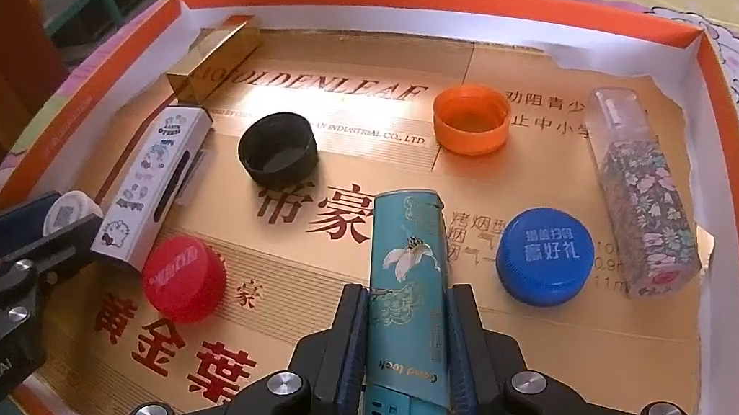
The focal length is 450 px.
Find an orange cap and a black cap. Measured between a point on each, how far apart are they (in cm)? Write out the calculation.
Orange cap: pixel (473, 117), depth ≈ 17.6 cm
Black cap: pixel (276, 149), depth ≈ 17.1 cm
Gap in the image plane ≈ 7.9 cm
Depth gap = 17.6 − 17.1 = 0.5 cm
Straight-line distance = √(gap in the image plane² + depth gap²) = √(7.9² + 0.5²) = 7.9 cm
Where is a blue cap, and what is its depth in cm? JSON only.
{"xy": [545, 260], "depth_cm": 12.3}
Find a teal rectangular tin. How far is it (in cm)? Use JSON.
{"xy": [404, 396], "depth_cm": 10.3}
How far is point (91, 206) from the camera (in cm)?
15.8
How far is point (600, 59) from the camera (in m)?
0.191
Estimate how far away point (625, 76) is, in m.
0.189
